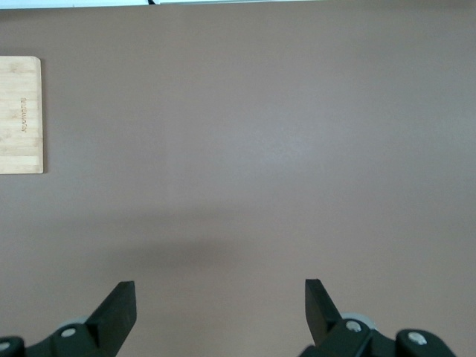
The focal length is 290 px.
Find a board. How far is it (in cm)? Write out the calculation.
Pixel: (20, 72)
Endpoints: (21, 56), (21, 172)
Apparent span = 172 - 56 = 116 px
Actual span ≈ 23.9 cm
Distance = focal length * actual span / apparent span = 290 * 23.9 / 116 = 59.8 cm
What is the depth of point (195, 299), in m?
0.614
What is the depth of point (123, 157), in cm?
60.5
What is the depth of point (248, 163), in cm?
60.8
